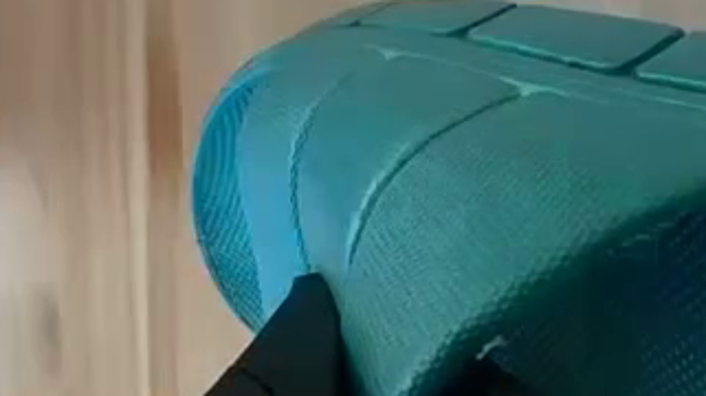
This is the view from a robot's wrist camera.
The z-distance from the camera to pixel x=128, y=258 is 11 in.
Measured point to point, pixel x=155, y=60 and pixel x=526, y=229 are 8 in apart.
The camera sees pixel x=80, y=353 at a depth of 11 in.
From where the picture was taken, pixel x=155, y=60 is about 10 in away.
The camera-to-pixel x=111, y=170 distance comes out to 11 in.
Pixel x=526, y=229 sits 3 in from the camera.
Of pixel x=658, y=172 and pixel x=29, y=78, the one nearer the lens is pixel x=658, y=172.
